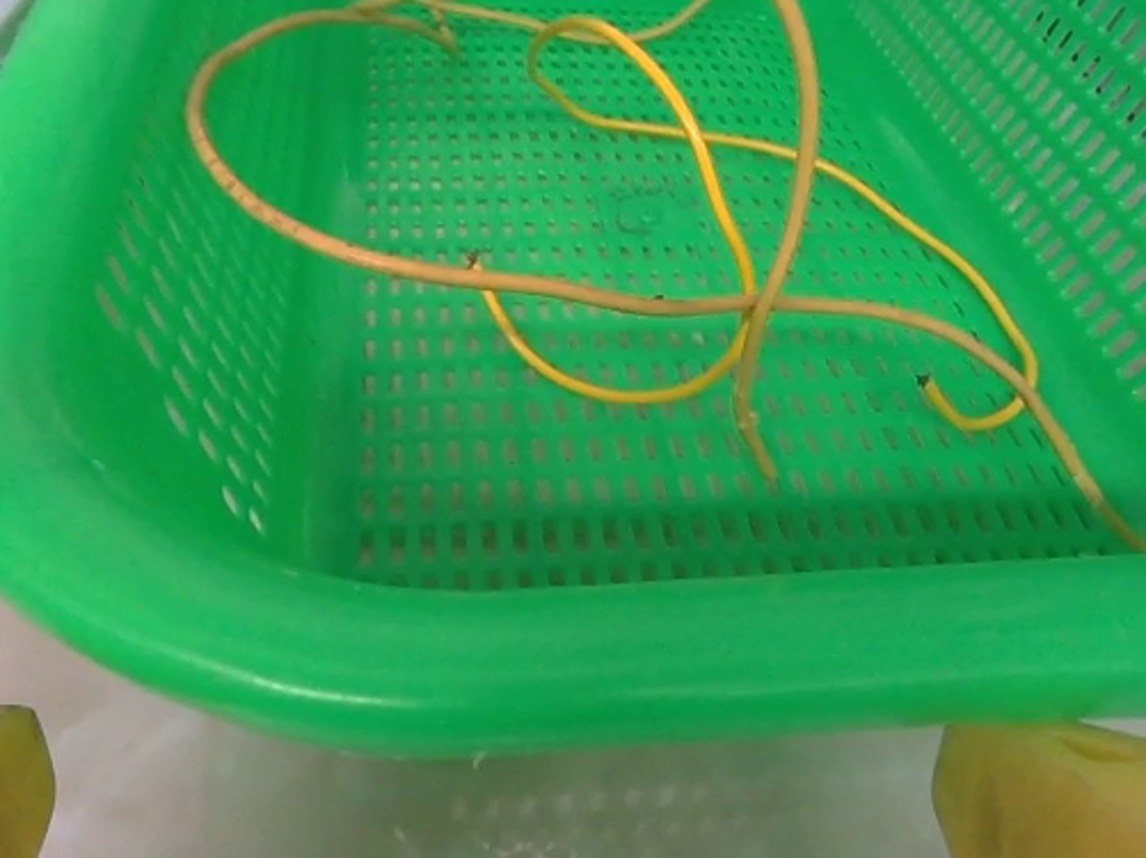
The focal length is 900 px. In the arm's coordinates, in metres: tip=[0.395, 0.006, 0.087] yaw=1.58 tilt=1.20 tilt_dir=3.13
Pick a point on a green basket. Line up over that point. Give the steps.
Green basket: at (447, 655)
Spot straight below the gripper: (498, 752)
Error right in the picture ≈ -0.006 m
Error up in the picture ≈ 0.003 m
Picture right, in the arm's axes = (cos(yaw), sin(yaw)) = (cos(1.58), sin(1.58)) = (-0.009, 1.000)
Picture up, in the arm's axes = (-sin(yaw), cos(yaw)) = (-1.000, -0.009)
Move = error right × picture right + error up × picture up = -0.006 × (-0.009, 1.000) + 0.003 × (-1.000, -0.009) = (-0.003, -0.006) m
New position = tip + move = (0.395, 0.006) + (-0.003, -0.006) = (0.392, 0.000) m
Distance to move = √((-0.003)² + (-0.006)²) = 0.007 m
Already lined up (within 0.02 m)? 0.007 < 0.02, so yes
